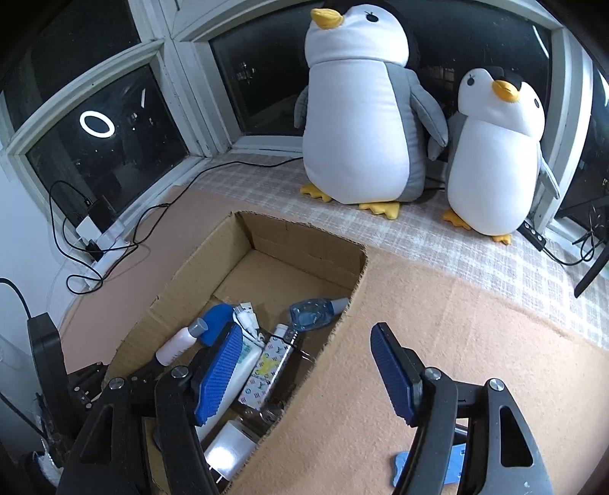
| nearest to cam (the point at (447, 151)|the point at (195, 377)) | point at (195, 377) |
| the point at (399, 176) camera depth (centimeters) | 25.4 |
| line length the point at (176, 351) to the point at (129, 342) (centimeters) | 5.3 |
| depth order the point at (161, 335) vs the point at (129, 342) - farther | point at (161, 335) |
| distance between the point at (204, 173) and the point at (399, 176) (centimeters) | 44.5 |
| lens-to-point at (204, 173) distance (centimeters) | 49.8 |
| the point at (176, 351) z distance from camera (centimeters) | 20.7 |
